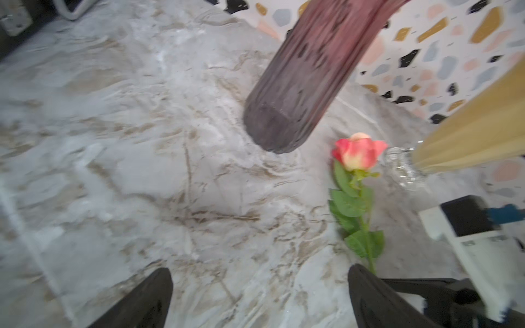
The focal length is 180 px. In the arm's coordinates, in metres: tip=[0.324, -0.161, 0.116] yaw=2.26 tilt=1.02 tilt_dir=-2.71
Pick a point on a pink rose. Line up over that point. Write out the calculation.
Pink rose: pixel (358, 152)
Where the gripper would land: (217, 276)
Error right in the picture: about 0.185 m
Error up in the picture: about 0.154 m
Picture right, in the arm's axes = (cos(yaw), sin(yaw)) = (cos(2.26), sin(2.26)) = (-0.636, 0.772)
Picture up, in the arm's axes = (-sin(yaw), cos(yaw)) = (-0.772, -0.636)
Move = error right * picture right + error up * picture up = 0.185 * (-0.636, 0.772) + 0.154 * (-0.772, -0.636) = (-0.237, 0.045) m
Target = tip + move = (0.324, -0.161) + (-0.237, 0.045) = (0.087, -0.116) m
Length of the move = sqrt((-0.237)^2 + 0.045^2) = 0.241 m
Lined up before the move (within 0.02 m)? 0.241 >= 0.02, so no
